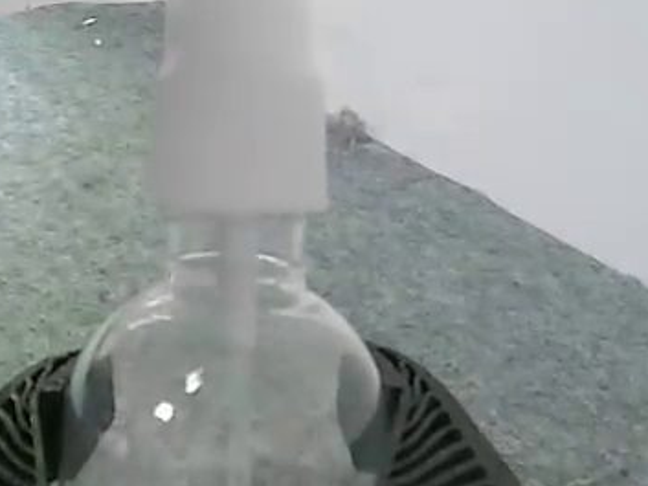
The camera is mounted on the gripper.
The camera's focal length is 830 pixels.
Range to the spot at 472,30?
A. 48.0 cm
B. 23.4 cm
A.
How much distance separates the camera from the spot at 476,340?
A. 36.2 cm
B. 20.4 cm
A.
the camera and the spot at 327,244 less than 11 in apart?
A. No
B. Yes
A.
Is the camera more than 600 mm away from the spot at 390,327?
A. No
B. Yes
A.
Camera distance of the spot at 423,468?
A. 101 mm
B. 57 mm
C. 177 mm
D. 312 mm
A.
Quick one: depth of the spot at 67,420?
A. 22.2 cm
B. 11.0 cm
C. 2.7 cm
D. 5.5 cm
B.
